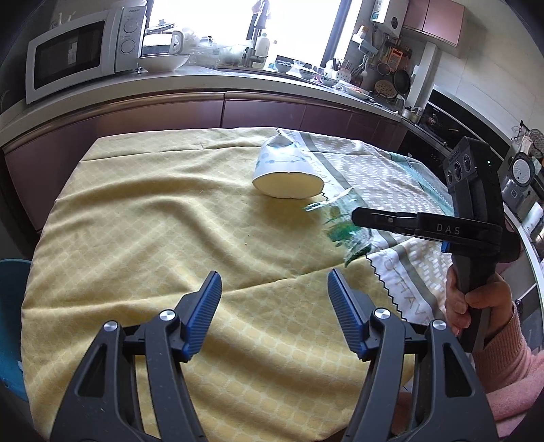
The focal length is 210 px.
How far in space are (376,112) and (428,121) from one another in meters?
0.665

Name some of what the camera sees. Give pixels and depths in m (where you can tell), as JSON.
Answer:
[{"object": "blue bin", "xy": [12, 305]}, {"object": "microwave", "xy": [81, 51]}, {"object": "yellow cloth", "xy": [152, 220], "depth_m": 0.181}]

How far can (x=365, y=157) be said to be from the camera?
1.462 ft

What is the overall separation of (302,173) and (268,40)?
3.797 ft

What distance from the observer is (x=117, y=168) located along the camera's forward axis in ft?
0.723

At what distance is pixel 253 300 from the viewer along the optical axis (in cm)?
15.3

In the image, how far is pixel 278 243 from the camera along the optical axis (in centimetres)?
20.2

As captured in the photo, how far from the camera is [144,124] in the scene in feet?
1.424

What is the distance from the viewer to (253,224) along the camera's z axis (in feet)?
0.700

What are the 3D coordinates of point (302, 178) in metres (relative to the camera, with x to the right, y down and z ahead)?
(0.033, -0.048, 0.238)

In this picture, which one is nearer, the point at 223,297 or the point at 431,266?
the point at 223,297

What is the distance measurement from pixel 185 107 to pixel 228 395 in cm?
60.8

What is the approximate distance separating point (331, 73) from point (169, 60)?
1314 millimetres

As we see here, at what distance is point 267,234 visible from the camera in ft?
0.684

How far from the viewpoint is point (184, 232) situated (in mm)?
184

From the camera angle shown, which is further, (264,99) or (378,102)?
(378,102)

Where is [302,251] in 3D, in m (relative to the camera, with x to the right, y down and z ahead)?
(0.028, 0.030, 0.203)

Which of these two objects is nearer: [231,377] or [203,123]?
[231,377]
